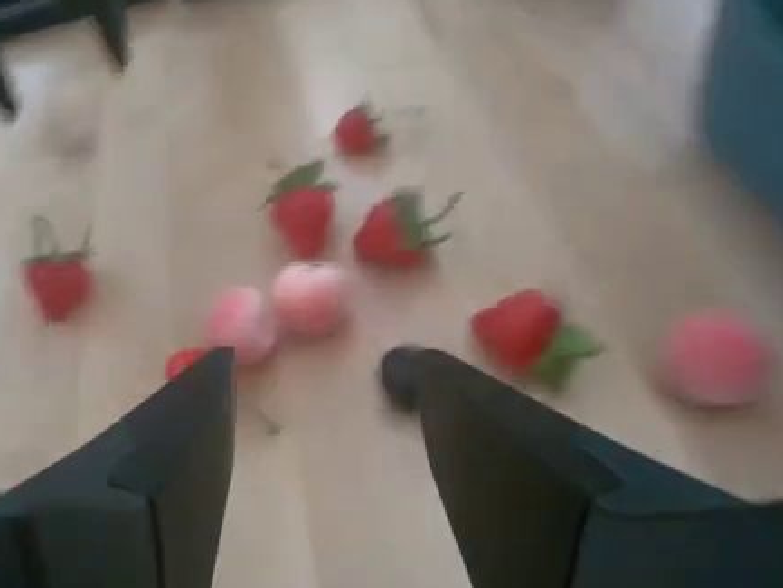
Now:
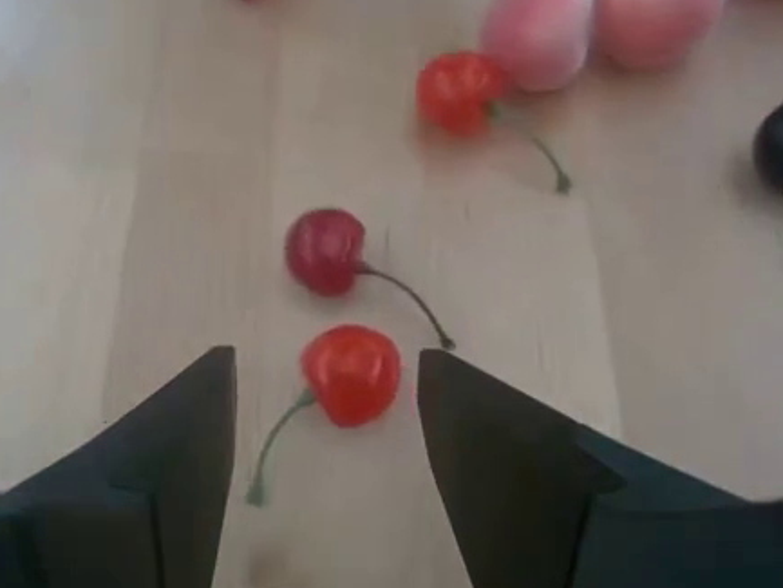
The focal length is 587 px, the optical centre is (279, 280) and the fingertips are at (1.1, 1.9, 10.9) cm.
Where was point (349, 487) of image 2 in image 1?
out of view
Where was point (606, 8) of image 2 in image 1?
[277, 307]
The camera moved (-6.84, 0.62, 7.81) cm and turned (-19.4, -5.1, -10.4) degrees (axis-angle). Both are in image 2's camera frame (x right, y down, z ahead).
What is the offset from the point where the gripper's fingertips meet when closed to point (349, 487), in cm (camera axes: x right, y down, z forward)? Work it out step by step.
Same point in image 1: out of view, so can't triangulate
Estimated depth ≈ 15.4 cm
Right of the camera = (x − centre x) × depth / focal length = (349 − 279) × 15.4 / 587 = 1.8 cm
Down from the camera = (y − centre y) × depth / focal length = (487 − 280) × 15.4 / 587 = 5.4 cm
From the fingertips = (right, down, depth) − fingertips = (1.8, 5.4, 15.4) − (1.1, 1.9, 10.9) = (0.7, 3.5, 4.5) cm
Between the fingers? no
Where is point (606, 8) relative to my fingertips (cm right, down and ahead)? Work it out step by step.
Same point in image 1: (277, 307)
Lens distortion: small
With the camera's turn undone = (277, 307) rotated by (19.4, 5.1, 10.4) degrees = (344, 108)
Disparity in x = 344 − 606 = -262 px
Pixels from centre = 344 − 279 = 65 px
Depth = (focal length × move right − pixels from centre × move ahead) / disparity = (587 × (-6.84) − 65 × 7.81) / (-262) = (-4015.08 − 507.65) / (-262) = -4522.73 / (-262) = 17.3 cm
Right of the camera ≈ 9.8 cm
Down from the camera ≈ -8.1 cm
From the fingertips = (right, down, depth) − fingertips = (9.8, -8.1, 17.3) − (1.1, 1.9, 10.9) = (8.7, -10.0, 6.4) cm
Between the fingers? no
